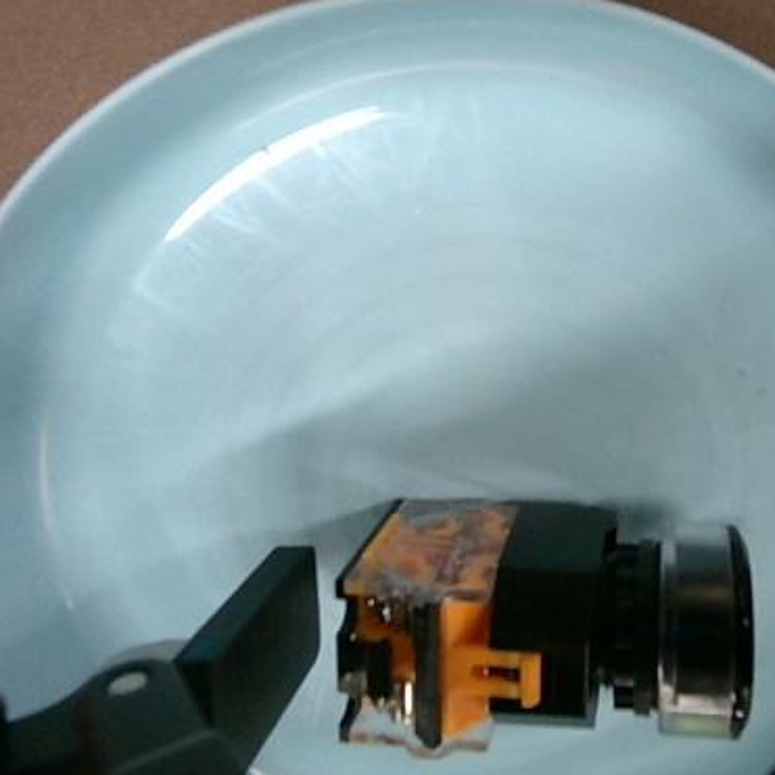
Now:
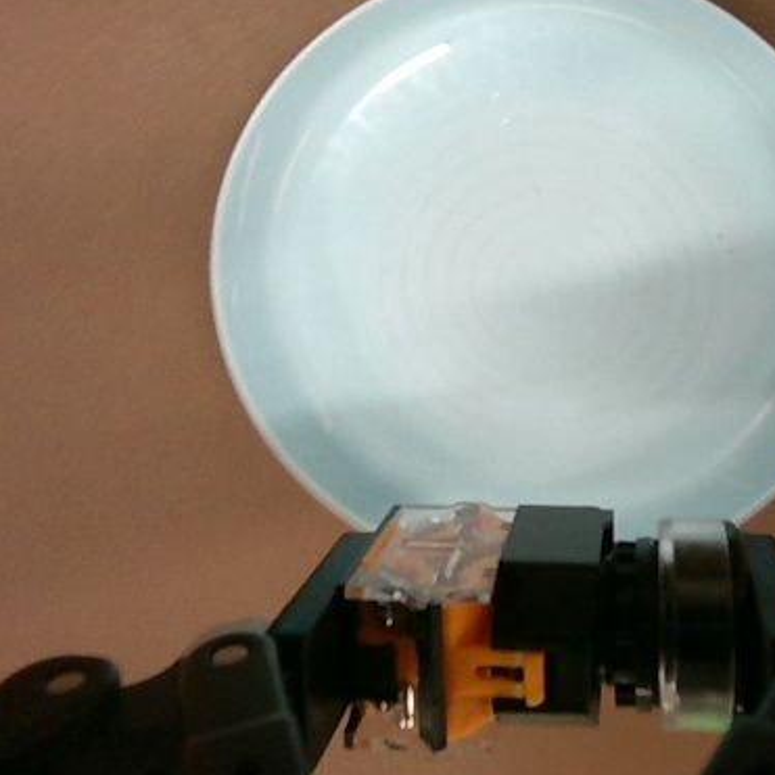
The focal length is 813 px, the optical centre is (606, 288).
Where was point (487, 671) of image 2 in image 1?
moved
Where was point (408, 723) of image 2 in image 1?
moved
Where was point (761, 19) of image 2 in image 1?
[755, 34]
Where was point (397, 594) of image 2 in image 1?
moved
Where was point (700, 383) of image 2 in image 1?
hidden
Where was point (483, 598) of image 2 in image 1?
moved
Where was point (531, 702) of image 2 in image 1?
moved
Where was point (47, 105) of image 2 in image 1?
out of view
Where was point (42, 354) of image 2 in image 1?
out of view
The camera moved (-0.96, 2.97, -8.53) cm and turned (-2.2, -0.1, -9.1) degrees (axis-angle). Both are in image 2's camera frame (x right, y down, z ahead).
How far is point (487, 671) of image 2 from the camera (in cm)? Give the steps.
Same point in image 1: it moved, so can't triangulate
Depth by eye ≈ 12.6 cm
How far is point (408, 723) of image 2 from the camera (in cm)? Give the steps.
Same point in image 1: it moved, so can't triangulate
Depth by eye ≈ 12.6 cm
